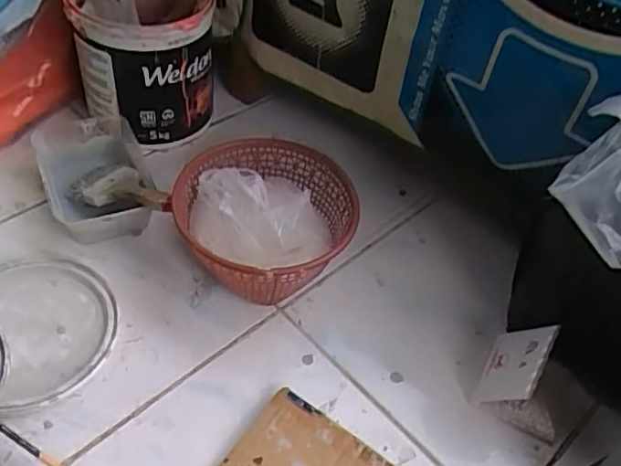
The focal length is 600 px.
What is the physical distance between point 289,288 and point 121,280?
19.0 cm

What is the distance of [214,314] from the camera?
658 millimetres

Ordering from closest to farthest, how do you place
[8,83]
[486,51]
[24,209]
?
[486,51] < [24,209] < [8,83]

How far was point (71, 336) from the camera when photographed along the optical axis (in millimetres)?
618

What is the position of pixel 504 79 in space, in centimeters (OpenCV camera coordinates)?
(21.6, -17.1, 66.7)

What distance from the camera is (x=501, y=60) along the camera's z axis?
654 mm

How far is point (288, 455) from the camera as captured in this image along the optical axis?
1.806 feet

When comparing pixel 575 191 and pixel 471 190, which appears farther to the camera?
pixel 471 190

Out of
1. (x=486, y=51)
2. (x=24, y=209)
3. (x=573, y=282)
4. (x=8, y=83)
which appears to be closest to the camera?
(x=573, y=282)

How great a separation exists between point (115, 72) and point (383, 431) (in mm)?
544

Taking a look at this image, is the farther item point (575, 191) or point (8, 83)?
point (8, 83)

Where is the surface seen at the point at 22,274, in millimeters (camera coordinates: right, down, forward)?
(-316, 46, 656)

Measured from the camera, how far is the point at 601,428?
2.058ft

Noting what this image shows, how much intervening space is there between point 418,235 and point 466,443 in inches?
11.49

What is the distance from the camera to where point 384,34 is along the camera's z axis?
750 millimetres

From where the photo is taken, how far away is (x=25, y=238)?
2.307 feet

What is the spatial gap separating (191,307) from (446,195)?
379 mm

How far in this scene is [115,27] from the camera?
0.746 meters

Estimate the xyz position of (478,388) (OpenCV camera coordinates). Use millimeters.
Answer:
(175, 163, 626)

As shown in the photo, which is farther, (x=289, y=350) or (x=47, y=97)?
(x=47, y=97)

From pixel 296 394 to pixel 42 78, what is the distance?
55.9 centimetres

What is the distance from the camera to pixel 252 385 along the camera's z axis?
611mm

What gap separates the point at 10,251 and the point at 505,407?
1.885 ft
